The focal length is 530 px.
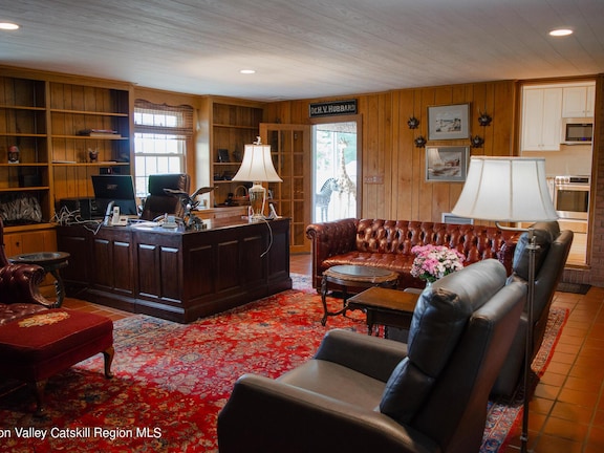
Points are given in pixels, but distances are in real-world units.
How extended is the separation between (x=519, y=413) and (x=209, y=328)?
250cm

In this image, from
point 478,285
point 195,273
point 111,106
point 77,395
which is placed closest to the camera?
point 478,285

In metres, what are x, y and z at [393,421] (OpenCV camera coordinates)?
(0.30, 0.63, 1.72)

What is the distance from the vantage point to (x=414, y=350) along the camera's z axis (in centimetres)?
167

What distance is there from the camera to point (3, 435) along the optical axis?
2.72 meters

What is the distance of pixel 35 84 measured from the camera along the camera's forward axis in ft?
19.3

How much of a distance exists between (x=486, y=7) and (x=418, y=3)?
466 millimetres

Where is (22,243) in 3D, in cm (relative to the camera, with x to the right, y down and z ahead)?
(-287, 18, 547)

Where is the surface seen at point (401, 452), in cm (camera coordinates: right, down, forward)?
(31, 70, 165)

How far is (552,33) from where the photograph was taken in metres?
4.07

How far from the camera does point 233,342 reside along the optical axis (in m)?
4.14

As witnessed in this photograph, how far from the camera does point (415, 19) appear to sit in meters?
3.67

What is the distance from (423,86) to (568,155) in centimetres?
250

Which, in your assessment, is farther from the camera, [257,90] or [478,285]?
[257,90]

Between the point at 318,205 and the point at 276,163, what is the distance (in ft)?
7.55

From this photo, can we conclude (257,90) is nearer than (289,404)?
No

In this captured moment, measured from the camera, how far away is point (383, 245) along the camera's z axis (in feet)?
19.1

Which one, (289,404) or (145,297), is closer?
(289,404)

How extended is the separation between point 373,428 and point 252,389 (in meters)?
0.51

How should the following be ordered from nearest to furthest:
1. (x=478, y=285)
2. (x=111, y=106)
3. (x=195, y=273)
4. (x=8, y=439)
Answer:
1. (x=478, y=285)
2. (x=8, y=439)
3. (x=195, y=273)
4. (x=111, y=106)

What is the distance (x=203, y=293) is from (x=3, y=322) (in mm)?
1774

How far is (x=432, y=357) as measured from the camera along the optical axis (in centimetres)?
164

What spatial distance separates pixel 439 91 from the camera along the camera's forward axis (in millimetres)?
6910
